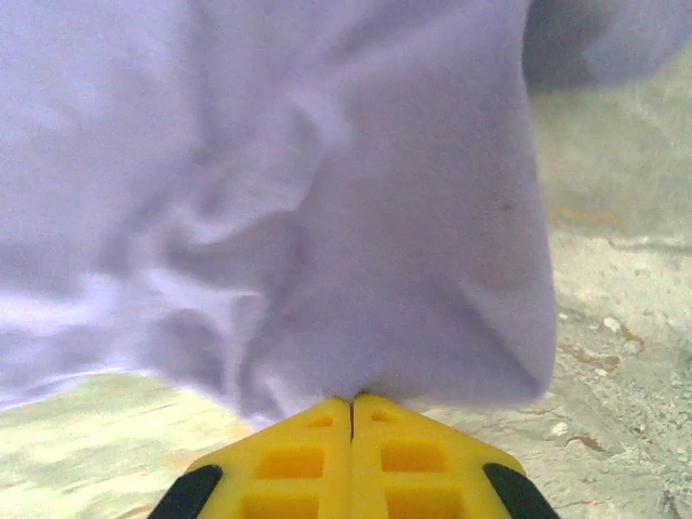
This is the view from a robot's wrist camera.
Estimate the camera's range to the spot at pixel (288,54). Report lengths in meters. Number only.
0.117
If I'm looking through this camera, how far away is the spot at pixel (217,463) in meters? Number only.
0.065
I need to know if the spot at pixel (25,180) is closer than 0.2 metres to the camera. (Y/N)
Y.
